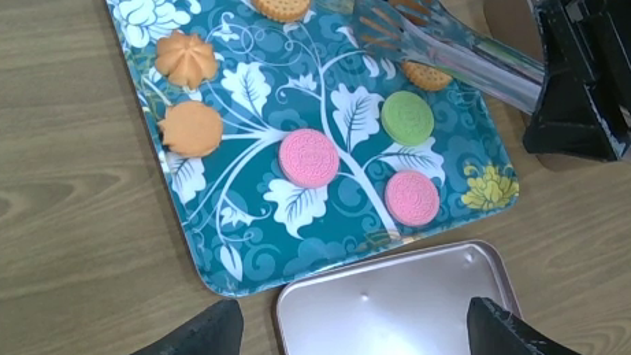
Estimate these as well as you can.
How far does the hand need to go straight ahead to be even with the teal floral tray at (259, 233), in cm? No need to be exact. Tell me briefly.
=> About 16 centimeters, forward only.
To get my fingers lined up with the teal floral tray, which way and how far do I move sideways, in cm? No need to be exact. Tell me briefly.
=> Looks like 7 centimeters to the left.
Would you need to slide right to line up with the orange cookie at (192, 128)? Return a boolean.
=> false
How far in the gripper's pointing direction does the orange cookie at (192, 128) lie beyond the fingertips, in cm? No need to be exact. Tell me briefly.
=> Roughly 20 centimeters.
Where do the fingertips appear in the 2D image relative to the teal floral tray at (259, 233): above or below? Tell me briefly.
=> In the 2D image, the fingertips are below the teal floral tray at (259, 233).
